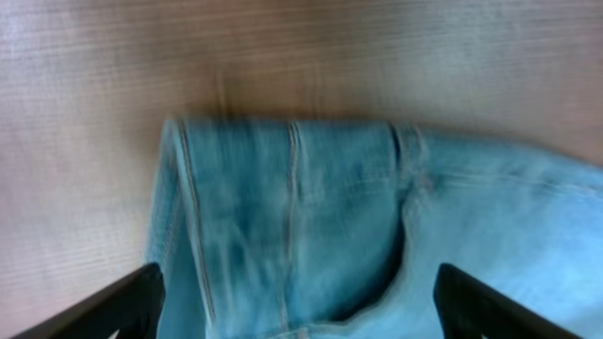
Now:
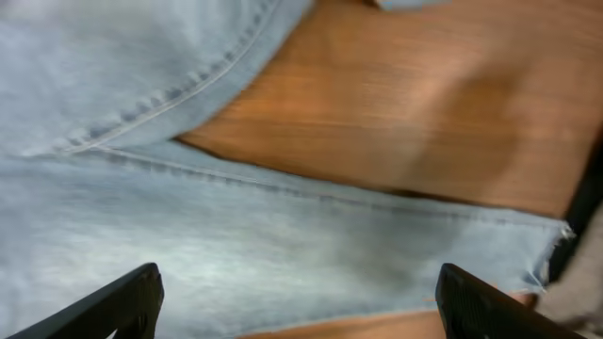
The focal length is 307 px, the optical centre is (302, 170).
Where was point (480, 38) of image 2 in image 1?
out of view
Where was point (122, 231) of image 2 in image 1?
out of view
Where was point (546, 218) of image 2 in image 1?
out of view
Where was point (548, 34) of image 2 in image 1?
out of view
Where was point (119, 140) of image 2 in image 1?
out of view
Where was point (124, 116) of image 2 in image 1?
out of view
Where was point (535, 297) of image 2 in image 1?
out of view
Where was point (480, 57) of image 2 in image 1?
out of view
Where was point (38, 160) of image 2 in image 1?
out of view
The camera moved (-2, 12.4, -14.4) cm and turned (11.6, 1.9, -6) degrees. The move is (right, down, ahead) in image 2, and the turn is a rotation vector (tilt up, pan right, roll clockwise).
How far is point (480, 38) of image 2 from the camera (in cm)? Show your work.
Match in image 1: out of view, so can't triangulate
Depth by eye: about 31.6 cm
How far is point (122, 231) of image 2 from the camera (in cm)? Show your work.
Match in image 1: out of view, so can't triangulate
Depth by eye: about 27.0 cm
